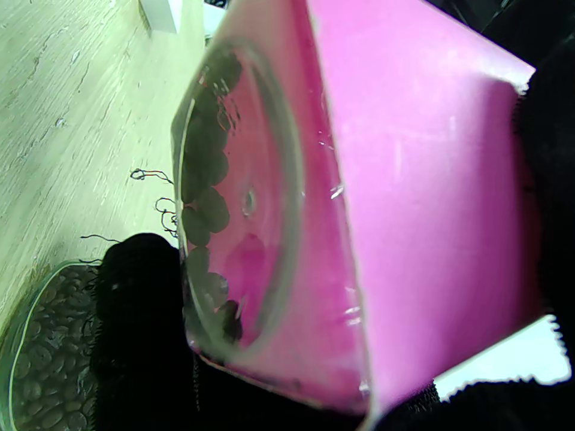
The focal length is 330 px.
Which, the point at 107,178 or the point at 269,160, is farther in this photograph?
the point at 107,178

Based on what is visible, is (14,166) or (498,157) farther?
(14,166)

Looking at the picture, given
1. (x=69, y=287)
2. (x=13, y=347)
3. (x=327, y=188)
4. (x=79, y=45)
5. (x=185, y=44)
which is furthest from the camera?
(x=185, y=44)

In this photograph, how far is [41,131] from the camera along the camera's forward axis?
19.4cm

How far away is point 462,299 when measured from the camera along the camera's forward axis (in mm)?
59

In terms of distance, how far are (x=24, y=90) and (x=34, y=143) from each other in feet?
0.090

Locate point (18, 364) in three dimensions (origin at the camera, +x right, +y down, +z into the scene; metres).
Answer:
(-0.127, 0.071, 0.166)

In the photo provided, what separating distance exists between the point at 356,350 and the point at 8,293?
0.638ft

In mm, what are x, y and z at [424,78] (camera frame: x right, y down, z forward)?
(28, -28, 63)

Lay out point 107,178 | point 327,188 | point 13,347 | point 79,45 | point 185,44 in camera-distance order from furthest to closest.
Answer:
1. point 185,44
2. point 107,178
3. point 79,45
4. point 13,347
5. point 327,188

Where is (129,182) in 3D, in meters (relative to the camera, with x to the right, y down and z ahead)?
(-0.159, -0.034, 0.349)

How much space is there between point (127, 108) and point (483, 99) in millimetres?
334

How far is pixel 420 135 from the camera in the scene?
2.39 inches

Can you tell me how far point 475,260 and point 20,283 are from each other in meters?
0.218

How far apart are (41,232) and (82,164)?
65 mm

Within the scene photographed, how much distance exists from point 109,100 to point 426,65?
0.289 meters

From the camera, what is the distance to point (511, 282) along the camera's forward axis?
0.207 ft

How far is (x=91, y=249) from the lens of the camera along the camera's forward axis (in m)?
0.271

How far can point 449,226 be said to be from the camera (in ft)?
0.195

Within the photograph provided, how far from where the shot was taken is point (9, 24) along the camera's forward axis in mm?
162

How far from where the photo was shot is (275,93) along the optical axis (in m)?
0.061

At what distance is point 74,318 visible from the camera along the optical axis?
18.0 cm

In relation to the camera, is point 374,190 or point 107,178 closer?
point 374,190
